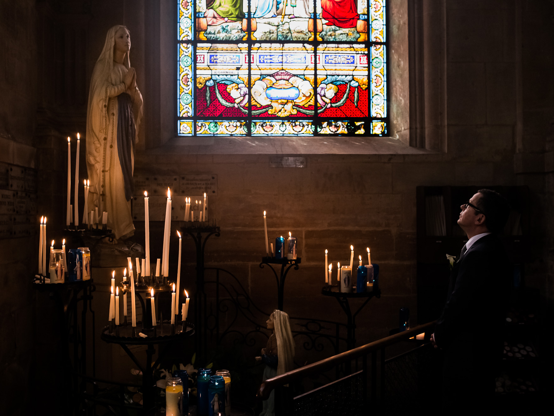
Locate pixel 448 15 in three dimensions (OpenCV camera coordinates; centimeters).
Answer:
(178, -200, 531)

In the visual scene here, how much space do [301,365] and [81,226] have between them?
8.77 feet

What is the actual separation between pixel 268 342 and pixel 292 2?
4005 mm

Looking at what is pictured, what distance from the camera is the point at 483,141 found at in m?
5.30

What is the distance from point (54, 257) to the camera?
2895 millimetres

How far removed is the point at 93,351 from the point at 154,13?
11.3 feet

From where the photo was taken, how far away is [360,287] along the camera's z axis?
380 cm

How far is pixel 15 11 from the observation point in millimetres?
4164

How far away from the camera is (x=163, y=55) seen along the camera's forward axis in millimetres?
5472

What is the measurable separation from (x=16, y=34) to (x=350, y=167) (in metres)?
3.25

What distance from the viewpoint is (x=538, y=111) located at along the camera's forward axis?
5.24 metres

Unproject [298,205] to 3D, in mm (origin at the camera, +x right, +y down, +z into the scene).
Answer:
(224, -31, 5209)

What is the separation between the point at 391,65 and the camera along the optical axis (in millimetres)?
5854

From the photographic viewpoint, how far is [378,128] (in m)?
5.88

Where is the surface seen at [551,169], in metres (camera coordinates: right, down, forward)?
(2.74, -0.38, 5.11)

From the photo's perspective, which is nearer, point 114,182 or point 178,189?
point 114,182

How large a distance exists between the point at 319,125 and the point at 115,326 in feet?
12.7

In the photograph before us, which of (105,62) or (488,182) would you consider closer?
(105,62)

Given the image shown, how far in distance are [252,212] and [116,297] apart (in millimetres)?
2693

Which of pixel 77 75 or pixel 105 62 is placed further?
pixel 77 75

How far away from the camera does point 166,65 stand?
5558mm
